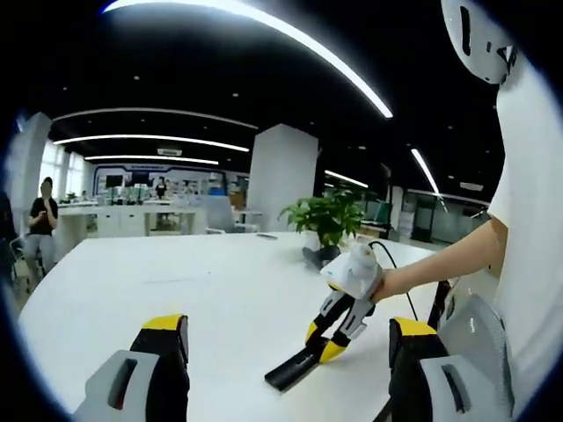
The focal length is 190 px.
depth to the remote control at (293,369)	21.9 cm
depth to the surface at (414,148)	292.9 cm
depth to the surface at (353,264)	25.0 cm
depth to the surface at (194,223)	244.5 cm
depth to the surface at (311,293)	50.1 cm
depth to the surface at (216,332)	28.8 cm
